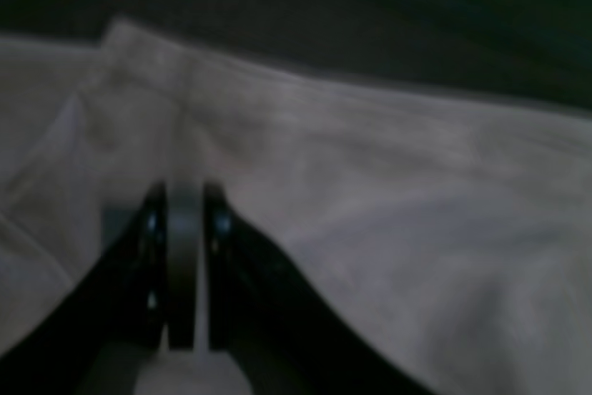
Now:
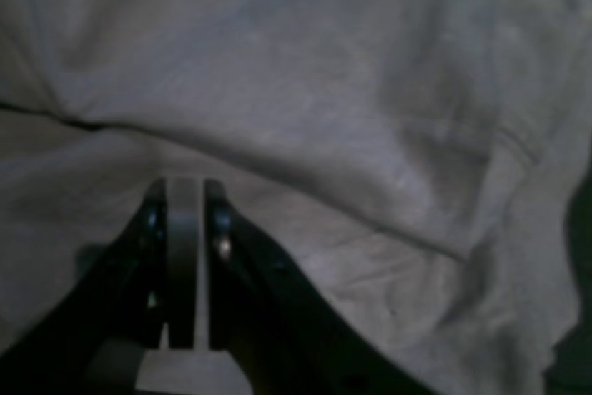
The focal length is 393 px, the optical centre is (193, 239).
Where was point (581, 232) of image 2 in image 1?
out of view
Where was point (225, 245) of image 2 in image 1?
on the gripper
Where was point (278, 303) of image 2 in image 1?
on the gripper
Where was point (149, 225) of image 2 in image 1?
on the gripper
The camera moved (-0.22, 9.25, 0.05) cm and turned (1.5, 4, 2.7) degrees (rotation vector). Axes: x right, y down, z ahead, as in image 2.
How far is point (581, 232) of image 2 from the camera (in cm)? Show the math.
In image 1: out of view, so can't triangulate
Estimated depth ≈ 18.3 cm
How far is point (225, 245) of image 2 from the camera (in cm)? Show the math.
In image 1: it moves with the camera, so can't triangulate
Estimated depth ≈ 8.8 cm
